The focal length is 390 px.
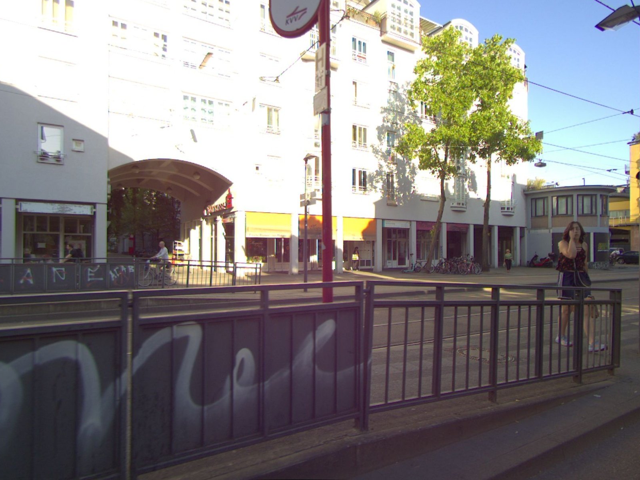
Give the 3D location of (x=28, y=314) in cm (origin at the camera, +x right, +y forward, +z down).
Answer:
(-618, 804, 151)

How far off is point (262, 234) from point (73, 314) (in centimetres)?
1395

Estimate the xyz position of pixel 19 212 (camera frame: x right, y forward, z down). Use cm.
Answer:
(-1432, 1808, -126)

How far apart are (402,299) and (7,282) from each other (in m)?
10.6

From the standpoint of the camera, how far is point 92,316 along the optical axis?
8480 millimetres

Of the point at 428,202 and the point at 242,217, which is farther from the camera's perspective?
the point at 428,202

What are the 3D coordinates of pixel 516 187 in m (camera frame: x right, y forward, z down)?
(17.52, 36.28, -4.58)

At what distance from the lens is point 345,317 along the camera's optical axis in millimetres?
8729

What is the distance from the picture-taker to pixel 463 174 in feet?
104

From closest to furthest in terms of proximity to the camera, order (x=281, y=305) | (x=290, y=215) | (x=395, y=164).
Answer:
(x=281, y=305) < (x=290, y=215) < (x=395, y=164)

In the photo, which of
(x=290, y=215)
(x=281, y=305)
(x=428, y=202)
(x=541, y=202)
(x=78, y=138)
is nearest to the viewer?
(x=281, y=305)

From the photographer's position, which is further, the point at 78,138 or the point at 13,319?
the point at 78,138

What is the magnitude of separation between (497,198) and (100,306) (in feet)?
109

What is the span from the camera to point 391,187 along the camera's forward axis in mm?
27765

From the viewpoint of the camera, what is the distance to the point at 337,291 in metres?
2.53

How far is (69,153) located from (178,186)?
43.4 ft

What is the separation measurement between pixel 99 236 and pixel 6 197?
3683 millimetres

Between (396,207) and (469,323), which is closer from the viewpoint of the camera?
(469,323)

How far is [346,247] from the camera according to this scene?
95.6 feet

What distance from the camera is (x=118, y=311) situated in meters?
8.79

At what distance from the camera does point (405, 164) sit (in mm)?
28359

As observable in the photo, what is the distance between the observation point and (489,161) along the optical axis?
1341 inches

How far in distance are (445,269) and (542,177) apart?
2146 centimetres
